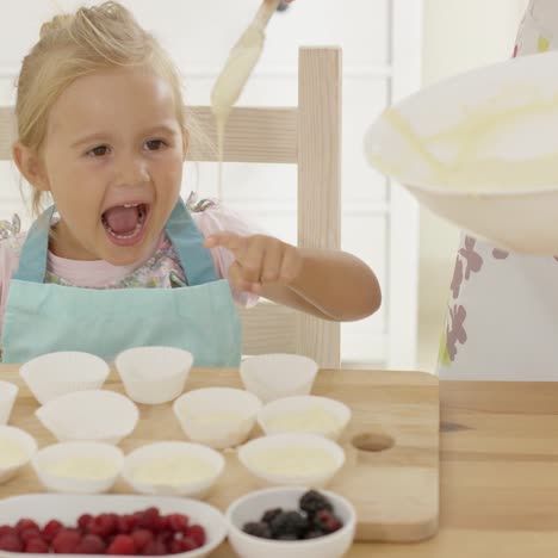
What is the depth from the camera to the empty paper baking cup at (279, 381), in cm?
157.7
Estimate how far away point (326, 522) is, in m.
1.30
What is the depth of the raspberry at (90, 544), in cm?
128.6
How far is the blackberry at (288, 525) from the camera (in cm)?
129.7
